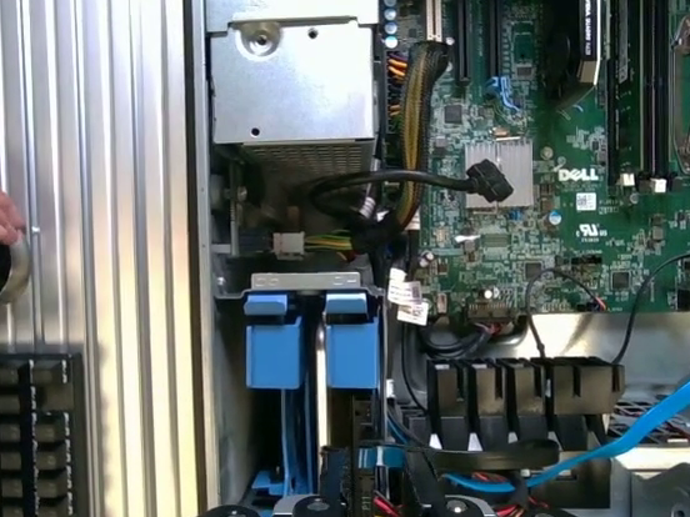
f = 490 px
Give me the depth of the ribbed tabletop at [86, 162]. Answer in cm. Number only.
36.9

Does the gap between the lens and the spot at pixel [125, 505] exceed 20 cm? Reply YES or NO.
YES

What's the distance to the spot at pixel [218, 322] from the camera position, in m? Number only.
0.194

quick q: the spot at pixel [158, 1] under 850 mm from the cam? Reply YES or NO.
YES

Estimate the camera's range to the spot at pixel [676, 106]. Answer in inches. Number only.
13.2

